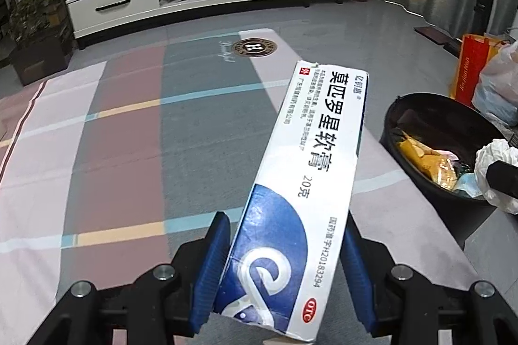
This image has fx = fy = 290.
Input: Which is closest to the camera between the white box located at column 278, row 273 and the round black trash bin?
(1) the round black trash bin
(2) the white box
Output: 2
Input: What's the distance to the white plastic bag located at column 497, row 151 from the camera position?
(1) 0.240 m
(2) 0.148 m
Output: 2
Input: In the real world, how wide is the white box located at column 278, row 273?
(1) 0.040 m
(2) 0.056 m
Output: 1
